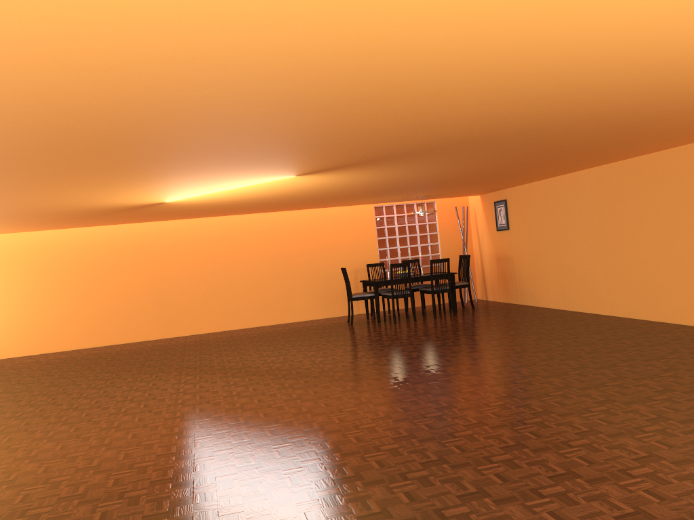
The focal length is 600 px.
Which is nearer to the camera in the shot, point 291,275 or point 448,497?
point 448,497

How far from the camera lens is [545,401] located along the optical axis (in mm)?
3701

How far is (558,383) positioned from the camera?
4.10m

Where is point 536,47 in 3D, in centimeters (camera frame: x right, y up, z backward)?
(69, 77, -218)

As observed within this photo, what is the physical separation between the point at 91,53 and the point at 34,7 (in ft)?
1.14

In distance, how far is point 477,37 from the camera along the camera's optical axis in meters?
2.01

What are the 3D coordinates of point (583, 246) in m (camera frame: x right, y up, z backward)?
(2.85, 0.16, -7.24)

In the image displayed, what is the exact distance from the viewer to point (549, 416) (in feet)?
11.1

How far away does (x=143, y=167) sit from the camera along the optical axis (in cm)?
392

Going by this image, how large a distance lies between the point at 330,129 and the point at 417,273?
624 cm

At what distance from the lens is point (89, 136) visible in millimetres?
2892

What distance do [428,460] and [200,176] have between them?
2765mm

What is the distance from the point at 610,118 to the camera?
12.5 ft

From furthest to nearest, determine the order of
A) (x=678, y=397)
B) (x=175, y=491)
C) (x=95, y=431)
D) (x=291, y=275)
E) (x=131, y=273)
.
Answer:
(x=291, y=275) → (x=131, y=273) → (x=95, y=431) → (x=678, y=397) → (x=175, y=491)

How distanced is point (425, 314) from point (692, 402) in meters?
5.42

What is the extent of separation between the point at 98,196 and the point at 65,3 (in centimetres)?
393

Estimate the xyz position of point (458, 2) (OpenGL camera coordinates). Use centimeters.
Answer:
(32, 73, -170)

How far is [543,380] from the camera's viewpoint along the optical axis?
4.21 meters

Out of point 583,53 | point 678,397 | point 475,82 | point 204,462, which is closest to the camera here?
point 583,53

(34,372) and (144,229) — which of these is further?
(144,229)

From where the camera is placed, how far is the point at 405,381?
4.60 m

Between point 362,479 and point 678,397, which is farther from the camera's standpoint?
point 678,397

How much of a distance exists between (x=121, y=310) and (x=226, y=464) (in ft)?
20.6
